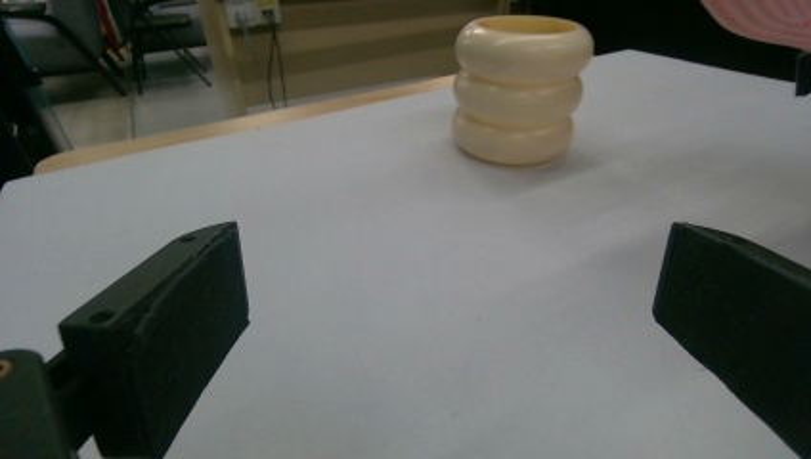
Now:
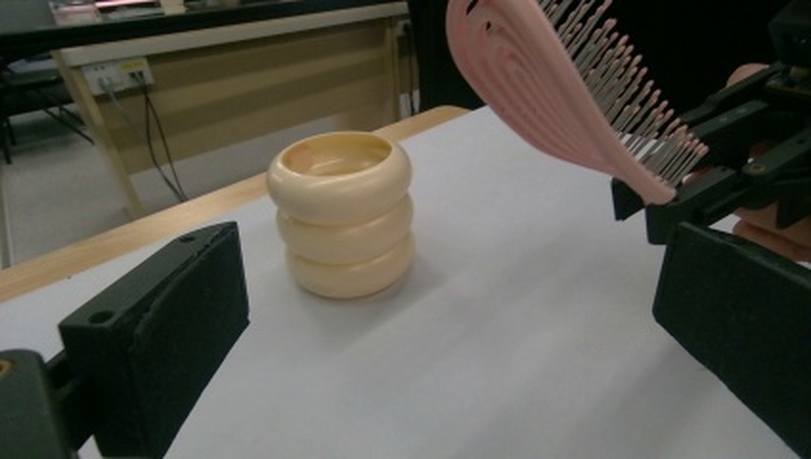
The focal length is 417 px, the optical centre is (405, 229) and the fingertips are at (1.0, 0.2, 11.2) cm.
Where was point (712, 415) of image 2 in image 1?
out of view
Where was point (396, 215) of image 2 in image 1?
[567, 90]
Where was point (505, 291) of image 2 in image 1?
[660, 178]
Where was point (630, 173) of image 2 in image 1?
out of view
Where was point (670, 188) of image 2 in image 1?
out of view
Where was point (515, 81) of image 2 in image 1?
out of view
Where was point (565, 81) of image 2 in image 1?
out of view
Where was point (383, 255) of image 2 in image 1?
[545, 128]
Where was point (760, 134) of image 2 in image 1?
out of view
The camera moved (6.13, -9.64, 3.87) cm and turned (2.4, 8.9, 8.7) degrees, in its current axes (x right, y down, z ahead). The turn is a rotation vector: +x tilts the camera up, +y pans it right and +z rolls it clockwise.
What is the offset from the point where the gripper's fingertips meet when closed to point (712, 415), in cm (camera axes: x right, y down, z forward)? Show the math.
Match in image 1: out of view, so can't triangulate
Estimated depth: about 22.2 cm
Right of the camera: about 16.6 cm
Down from the camera: about 10.0 cm
Offset = (right, down, depth) - fingertips = (16.6, 10.0, 22.2) - (1.0, 0.2, 11.2) = (15.6, 9.8, 11.0) cm
Would the fingertips close on that exact spot? no
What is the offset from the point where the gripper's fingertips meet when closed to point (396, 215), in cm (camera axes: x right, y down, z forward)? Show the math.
Match in image 1: (567, 90)
Lens distortion: small
Without the rotation = (567, 90) rotated by (-2.4, -8.9, -8.7) degrees = (475, 98)
Disparity in y = 98 - 215 = -117 px
Pixels from centre = 98 - 229 = -131 px
Depth = (focal length * move down - pixels from centre * move ahead) / disparity = (417 * (-9.64) - (-131) * 3.87) / (-117) = (-4019.88 - (-506.97)) / (-117) = -3512.91 / (-117) = 30.0 cm
Right of the camera = (x - centre x) * depth / focal length = (396 - 405) * 30.0 / 417 = -0.6 cm
Down from the camera = (y - centre y) * depth / focal length = (215 - 229) * 30.0 / 417 = -1.0 cm
Offset = (right, down, depth) - fingertips = (-0.6, -1.0, 30.0) - (1.0, 0.2, 11.2) = (-1.6, -1.2, 18.8) cm
Would the fingertips close on that exact spot? no
